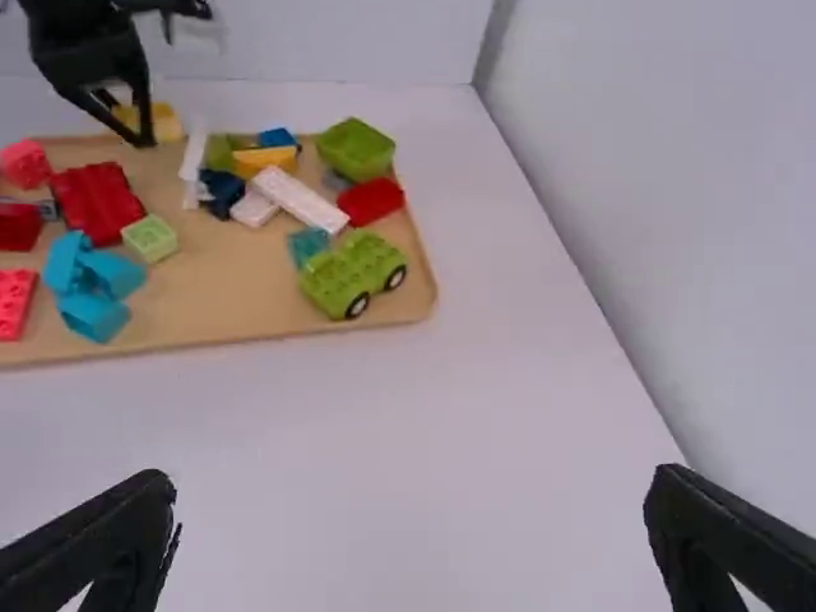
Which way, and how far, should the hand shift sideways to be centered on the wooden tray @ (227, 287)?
Left by 16.1 cm
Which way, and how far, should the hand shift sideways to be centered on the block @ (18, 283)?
Left by 31.1 cm
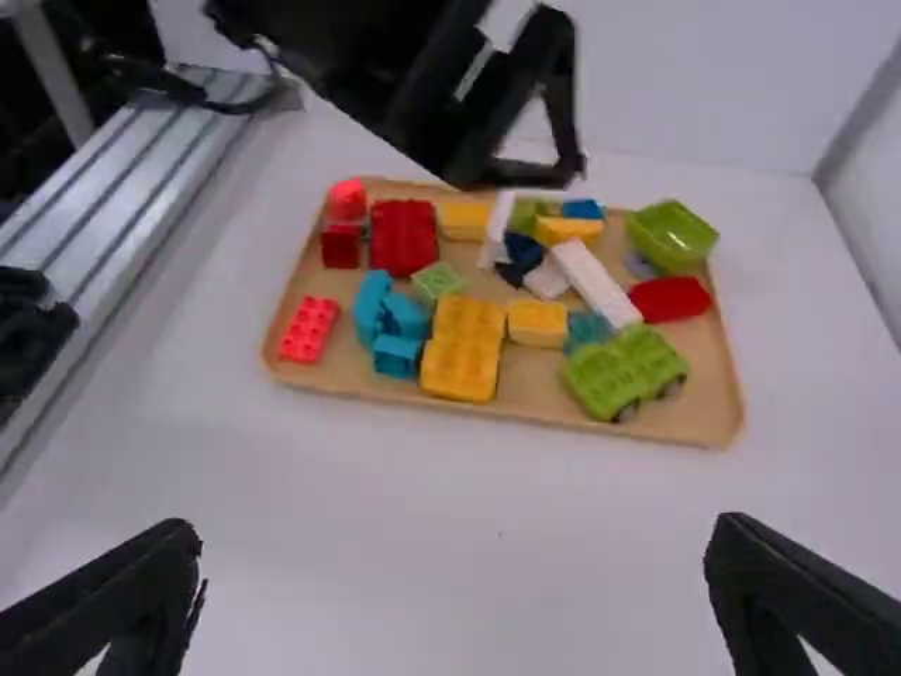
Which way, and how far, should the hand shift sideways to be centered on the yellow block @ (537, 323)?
Right by 6.7 cm
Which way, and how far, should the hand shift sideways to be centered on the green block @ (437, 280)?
Left by 1.6 cm
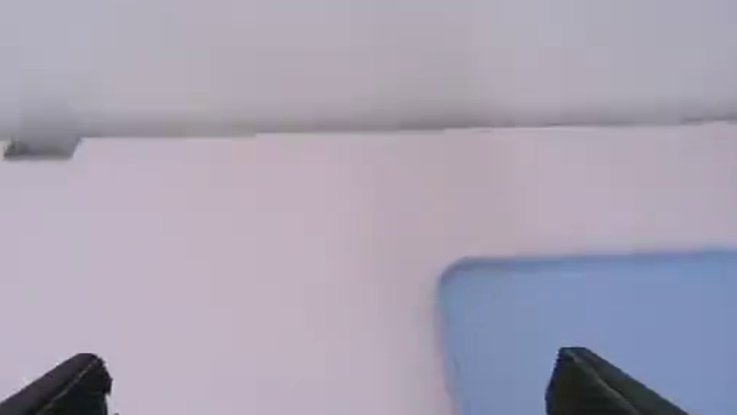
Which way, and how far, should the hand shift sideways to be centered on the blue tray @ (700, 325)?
Right by 26.4 cm
